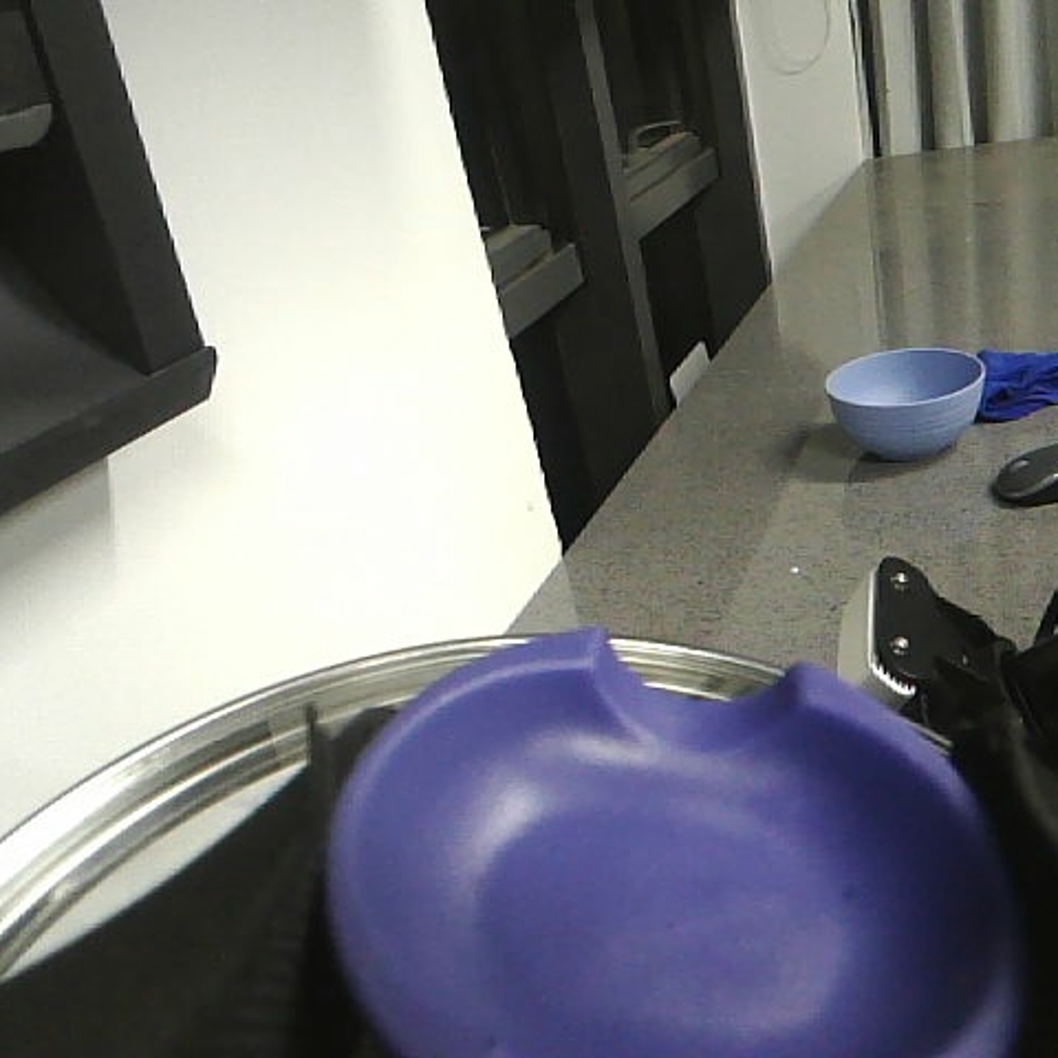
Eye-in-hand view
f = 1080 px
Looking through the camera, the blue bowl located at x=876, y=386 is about 104.4 cm away.
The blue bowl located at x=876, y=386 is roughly 12.7 cm across.
